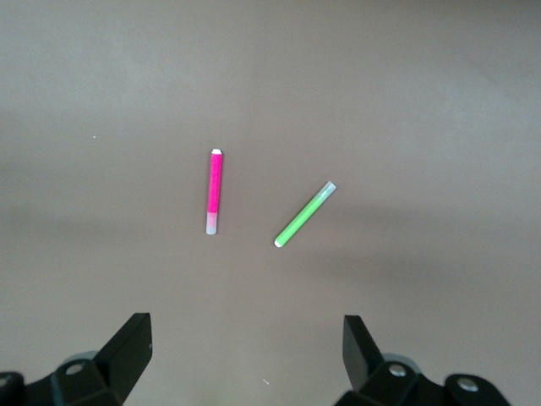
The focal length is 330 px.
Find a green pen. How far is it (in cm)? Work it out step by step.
Location: (330, 188)
Edge pixels: (276, 246), (333, 183)
Size in pixels = √((333 − 276)² + (246 − 183)²) = 85 px
Physical size ≈ 13.3 cm
Depth = focal length × physical size ÷ size in pixels = 330 × 13.3 ÷ 85 = 51.6 cm
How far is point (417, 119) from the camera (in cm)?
49.2
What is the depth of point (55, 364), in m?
0.574
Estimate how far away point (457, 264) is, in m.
0.546
